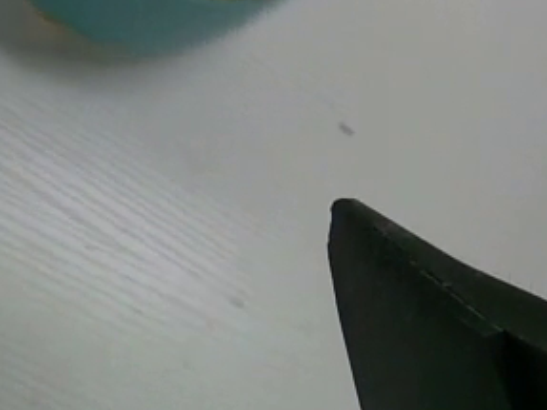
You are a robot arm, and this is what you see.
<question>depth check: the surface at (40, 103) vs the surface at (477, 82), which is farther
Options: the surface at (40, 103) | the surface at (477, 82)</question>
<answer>the surface at (477, 82)</answer>
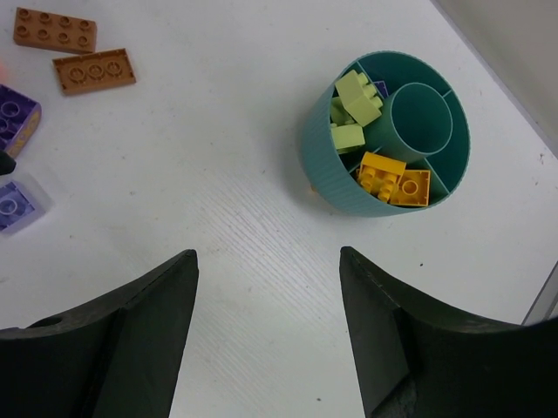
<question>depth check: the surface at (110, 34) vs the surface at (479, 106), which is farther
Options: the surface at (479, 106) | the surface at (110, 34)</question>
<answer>the surface at (479, 106)</answer>
